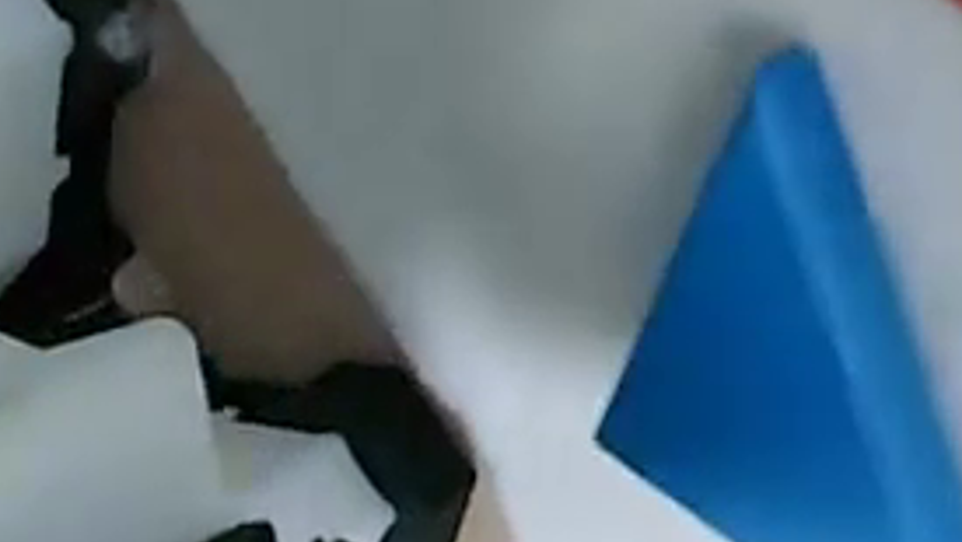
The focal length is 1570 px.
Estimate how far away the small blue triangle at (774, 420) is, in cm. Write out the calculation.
Actual size ≈ 2.4 cm
Opposite edges: (632, 470), (929, 367)
Apparent size = √((929 - 632)² + (470 - 367)²) = 314 px
Depth = focal length · actual size / apparent size = 1570 · 2.4 / 314 = 12.0 cm
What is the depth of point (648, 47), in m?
0.114
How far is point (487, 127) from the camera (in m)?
0.128
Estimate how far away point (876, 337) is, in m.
0.107
